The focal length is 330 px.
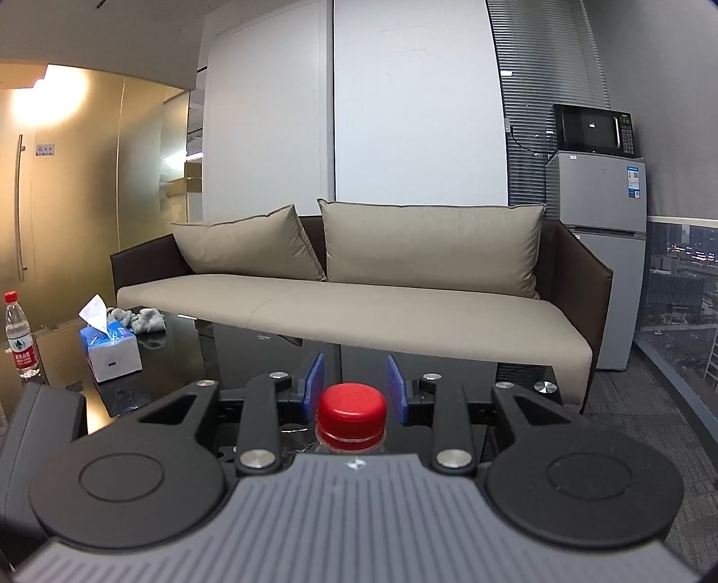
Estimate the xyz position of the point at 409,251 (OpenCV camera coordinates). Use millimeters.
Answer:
(227, -128, 1401)

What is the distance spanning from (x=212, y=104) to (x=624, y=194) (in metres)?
2.625

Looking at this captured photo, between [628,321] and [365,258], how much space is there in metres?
1.374

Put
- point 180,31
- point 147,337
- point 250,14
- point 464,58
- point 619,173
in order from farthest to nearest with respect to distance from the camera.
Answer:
1. point 180,31
2. point 250,14
3. point 464,58
4. point 619,173
5. point 147,337

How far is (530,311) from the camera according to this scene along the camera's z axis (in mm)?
1070

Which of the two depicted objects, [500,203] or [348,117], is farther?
[348,117]

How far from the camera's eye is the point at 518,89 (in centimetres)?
178.2

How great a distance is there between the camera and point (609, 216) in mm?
1235

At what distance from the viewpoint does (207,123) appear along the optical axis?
2.065m

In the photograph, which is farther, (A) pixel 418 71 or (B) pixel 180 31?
(B) pixel 180 31

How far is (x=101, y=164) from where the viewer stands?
7.409ft

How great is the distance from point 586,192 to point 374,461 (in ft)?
5.541

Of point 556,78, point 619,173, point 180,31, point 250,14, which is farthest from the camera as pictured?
point 180,31

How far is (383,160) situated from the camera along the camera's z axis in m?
1.734

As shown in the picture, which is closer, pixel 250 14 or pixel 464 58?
pixel 464 58

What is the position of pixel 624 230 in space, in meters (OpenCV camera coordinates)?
(1.296, -0.247, 1.211)

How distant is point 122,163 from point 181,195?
866 millimetres

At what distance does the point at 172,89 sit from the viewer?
2811mm

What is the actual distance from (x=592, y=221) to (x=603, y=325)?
2.864 feet

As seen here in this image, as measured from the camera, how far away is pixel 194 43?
2785 mm

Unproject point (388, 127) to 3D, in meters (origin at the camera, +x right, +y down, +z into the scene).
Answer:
(0.175, -0.845, 1.679)

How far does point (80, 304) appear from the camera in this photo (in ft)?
7.292

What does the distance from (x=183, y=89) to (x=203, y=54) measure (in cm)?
46.4
